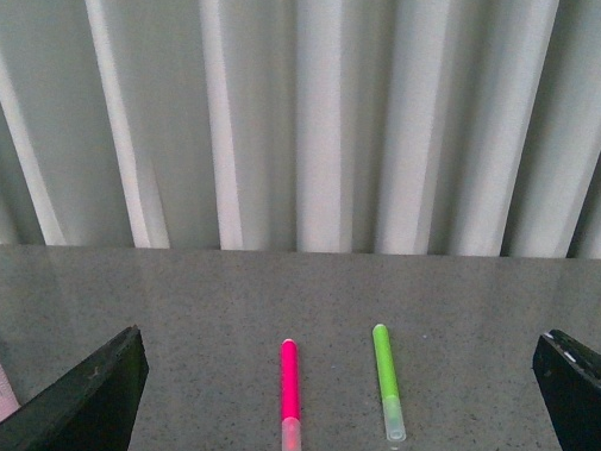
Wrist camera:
camera to the pink pen at 288,350 distance pls
Answer in cm.

about 46.6 cm

Horizontally speaking, is the pink pen at 288,350 right of the tool tip?

no

